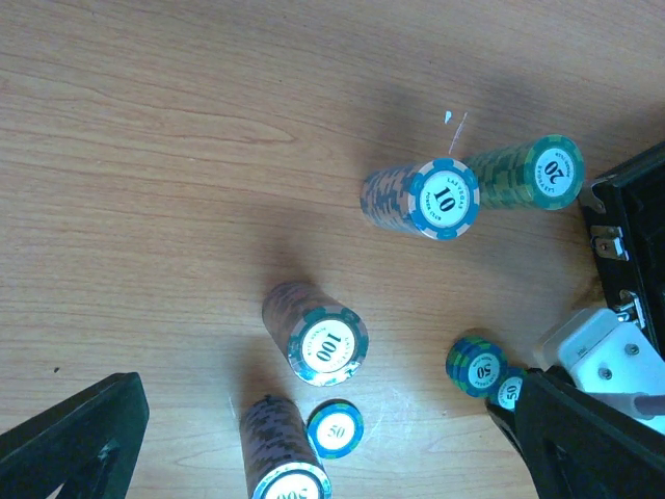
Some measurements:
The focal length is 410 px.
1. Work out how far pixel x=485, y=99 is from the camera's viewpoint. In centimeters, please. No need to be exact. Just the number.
27
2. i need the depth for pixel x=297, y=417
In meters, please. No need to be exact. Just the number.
0.24
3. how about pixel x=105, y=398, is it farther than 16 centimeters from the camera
No.
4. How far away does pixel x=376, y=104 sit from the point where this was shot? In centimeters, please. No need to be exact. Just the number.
25
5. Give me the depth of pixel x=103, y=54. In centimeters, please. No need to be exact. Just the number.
21
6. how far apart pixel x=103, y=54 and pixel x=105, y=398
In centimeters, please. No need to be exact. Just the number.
20
